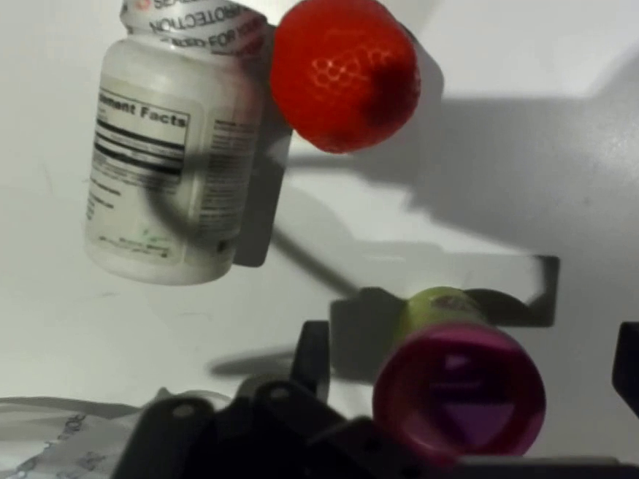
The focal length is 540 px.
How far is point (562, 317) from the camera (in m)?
0.21
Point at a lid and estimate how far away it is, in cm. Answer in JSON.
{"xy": [460, 396], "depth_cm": 15.4}
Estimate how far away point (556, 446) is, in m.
0.22
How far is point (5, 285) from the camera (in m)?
0.21
